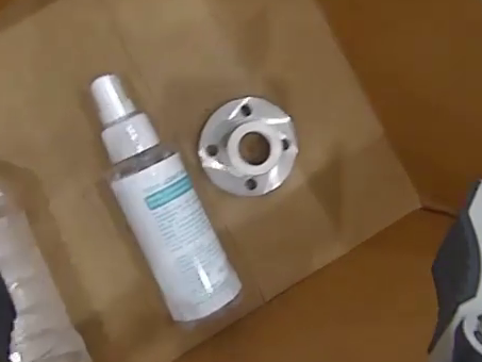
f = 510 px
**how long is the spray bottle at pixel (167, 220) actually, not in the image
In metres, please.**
0.134 metres

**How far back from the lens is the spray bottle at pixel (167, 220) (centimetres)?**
25.0 centimetres

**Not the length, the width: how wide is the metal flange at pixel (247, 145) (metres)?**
0.056 metres

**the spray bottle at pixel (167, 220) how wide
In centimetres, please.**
3.8 centimetres

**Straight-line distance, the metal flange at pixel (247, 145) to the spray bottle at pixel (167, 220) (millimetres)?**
68 millimetres

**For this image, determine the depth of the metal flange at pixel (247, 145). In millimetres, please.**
288 millimetres

